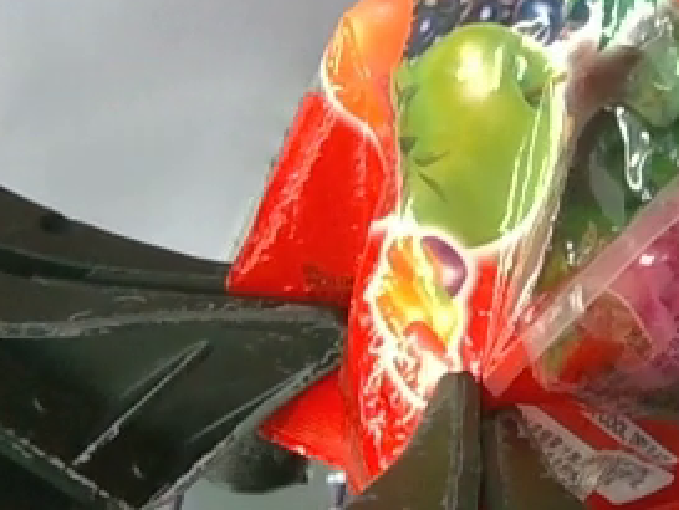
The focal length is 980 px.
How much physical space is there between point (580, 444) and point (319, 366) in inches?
4.09

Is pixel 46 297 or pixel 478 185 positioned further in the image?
pixel 46 297

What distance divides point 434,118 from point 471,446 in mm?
59

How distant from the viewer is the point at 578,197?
0.438ft

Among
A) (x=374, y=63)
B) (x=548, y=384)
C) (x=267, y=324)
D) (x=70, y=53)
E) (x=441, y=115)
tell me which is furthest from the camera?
(x=70, y=53)

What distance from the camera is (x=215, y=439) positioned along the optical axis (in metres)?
0.250

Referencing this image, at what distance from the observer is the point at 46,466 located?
0.812 feet

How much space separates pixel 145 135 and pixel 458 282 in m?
0.667

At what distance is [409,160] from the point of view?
15.6 centimetres

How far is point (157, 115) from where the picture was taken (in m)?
0.775

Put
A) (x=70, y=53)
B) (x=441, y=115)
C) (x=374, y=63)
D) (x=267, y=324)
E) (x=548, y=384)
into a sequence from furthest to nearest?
1. (x=70, y=53)
2. (x=267, y=324)
3. (x=374, y=63)
4. (x=441, y=115)
5. (x=548, y=384)

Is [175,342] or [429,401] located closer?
[429,401]

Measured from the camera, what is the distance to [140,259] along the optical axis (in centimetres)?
24.8

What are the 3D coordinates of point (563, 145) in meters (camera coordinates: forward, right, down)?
(0.136, 0.032, -0.016)

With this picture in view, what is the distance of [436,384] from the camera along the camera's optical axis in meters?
0.142

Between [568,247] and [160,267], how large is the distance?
0.135 m

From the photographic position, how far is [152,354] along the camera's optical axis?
0.236 meters

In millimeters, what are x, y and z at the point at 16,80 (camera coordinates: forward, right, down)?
(729, -224, -122)

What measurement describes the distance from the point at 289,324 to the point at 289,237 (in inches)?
0.80

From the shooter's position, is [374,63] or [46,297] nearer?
[374,63]

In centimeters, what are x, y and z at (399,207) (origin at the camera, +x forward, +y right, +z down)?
(15.7, 1.0, -0.8)

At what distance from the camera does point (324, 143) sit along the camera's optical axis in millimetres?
204
